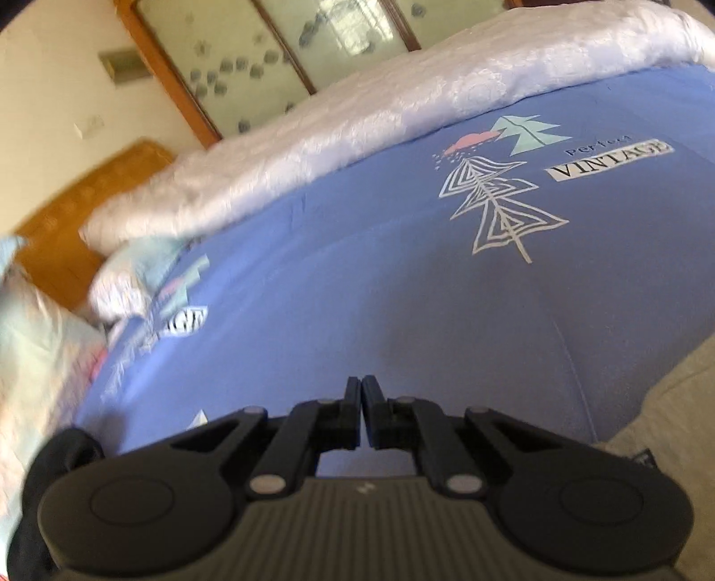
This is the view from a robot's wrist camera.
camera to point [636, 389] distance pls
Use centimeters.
about 11.9 cm

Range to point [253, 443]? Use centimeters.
about 7.9 cm

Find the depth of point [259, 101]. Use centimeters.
about 186.9 cm

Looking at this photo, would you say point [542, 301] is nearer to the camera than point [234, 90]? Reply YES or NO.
YES

